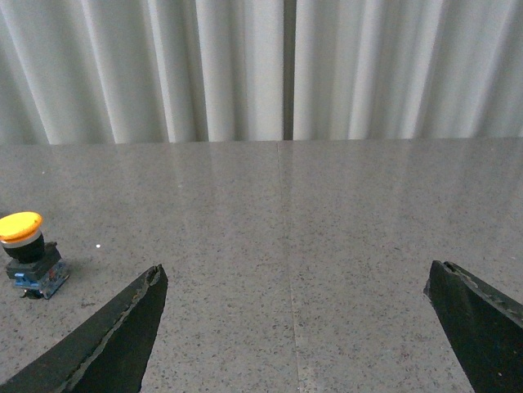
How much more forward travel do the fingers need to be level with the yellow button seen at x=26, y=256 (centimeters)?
13.7 cm
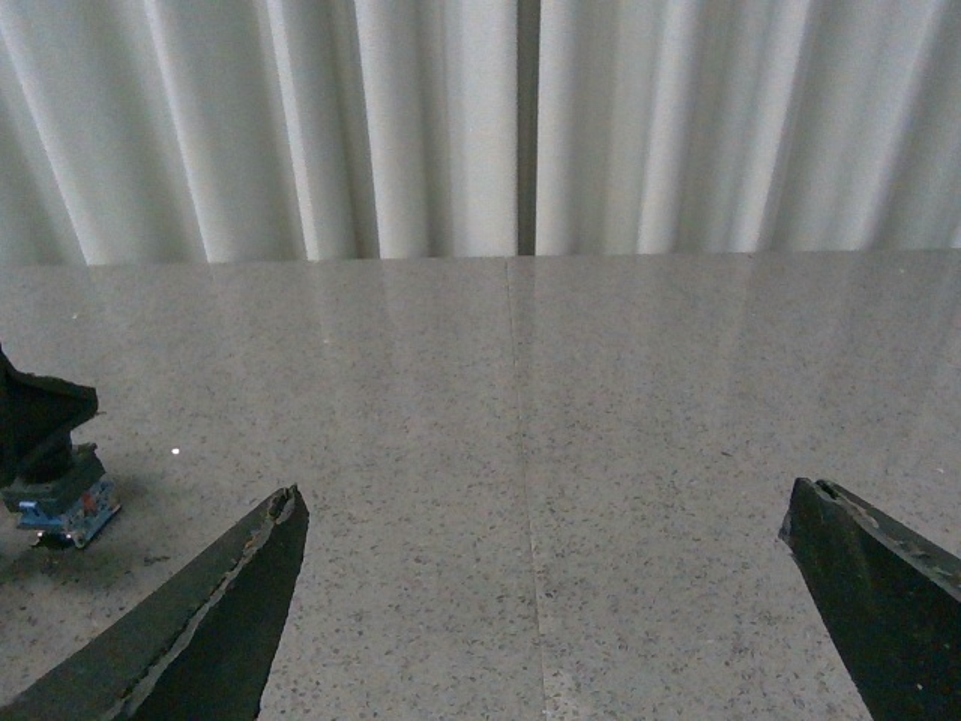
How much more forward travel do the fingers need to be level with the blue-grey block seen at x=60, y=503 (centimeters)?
13.1 cm
